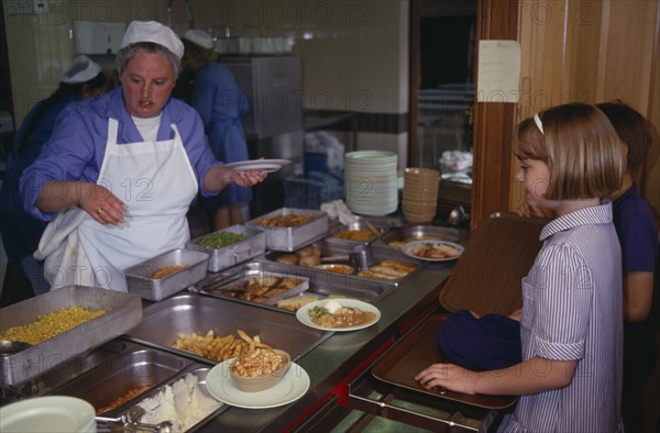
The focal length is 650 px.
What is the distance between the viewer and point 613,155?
1439mm

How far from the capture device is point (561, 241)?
1.46 m

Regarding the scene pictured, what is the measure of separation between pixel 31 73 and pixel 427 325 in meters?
3.09

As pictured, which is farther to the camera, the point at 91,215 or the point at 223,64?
the point at 223,64

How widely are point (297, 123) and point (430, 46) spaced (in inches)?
52.5

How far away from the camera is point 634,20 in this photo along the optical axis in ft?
8.55

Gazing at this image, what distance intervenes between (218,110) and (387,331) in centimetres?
300

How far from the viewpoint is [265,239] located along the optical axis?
8.29 ft

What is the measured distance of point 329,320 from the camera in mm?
1857

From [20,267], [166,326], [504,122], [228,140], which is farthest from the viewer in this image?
[228,140]

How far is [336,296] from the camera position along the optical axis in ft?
7.32

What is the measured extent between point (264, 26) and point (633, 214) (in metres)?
4.30

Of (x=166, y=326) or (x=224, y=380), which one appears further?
(x=166, y=326)

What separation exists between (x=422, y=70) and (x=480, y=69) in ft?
9.67

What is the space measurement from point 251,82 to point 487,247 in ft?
9.46

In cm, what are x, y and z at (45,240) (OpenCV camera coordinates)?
(-104, 9, 238)

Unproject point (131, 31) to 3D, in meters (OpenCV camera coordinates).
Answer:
(-0.68, -0.64, 2.24)

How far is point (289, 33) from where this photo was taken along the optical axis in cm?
562

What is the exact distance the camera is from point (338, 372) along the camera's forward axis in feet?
5.25

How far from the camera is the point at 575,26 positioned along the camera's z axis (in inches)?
104

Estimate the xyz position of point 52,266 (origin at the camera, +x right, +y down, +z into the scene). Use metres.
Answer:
(-1.01, 0.18, 2.37)

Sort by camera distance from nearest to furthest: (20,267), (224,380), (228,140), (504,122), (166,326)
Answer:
(224,380) → (166,326) → (504,122) → (20,267) → (228,140)

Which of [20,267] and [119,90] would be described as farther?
[20,267]
